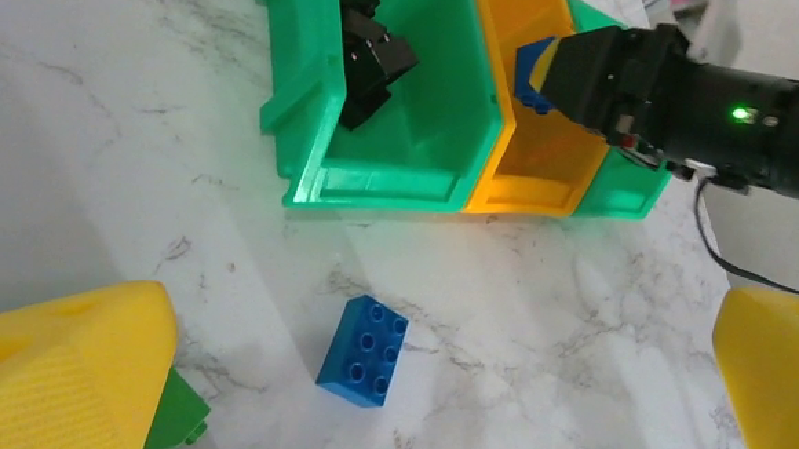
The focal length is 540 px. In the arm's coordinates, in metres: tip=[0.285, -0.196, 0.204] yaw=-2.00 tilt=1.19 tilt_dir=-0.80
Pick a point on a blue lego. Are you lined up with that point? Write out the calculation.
Blue lego: at (362, 351)
Where the gripper would land, going straight down: (131, 390)
Offset right in the image ≈ 0.097 m
Offset up in the image ≈ 0.024 m
Image right, in the arm's axes = (cos(yaw), sin(yaw)) = (cos(-2.00), sin(-2.00)) = (-0.416, -0.909)
Image up, in the arm's axes = (-sin(yaw), cos(yaw)) = (0.909, -0.416)
Move = offset right × image right + offset up × image up = 0.097 × (-0.416, -0.909) + 0.024 × (0.909, -0.416) = (-0.019, -0.098) m
New position = tip + move = (0.285, -0.196) + (-0.019, -0.098) = (0.266, -0.294) m
Distance to move = √((-0.019)² + (-0.098)²) = 0.100 m
Lined up (within 0.02 m)? 0.100 ≥ 0.02, so no
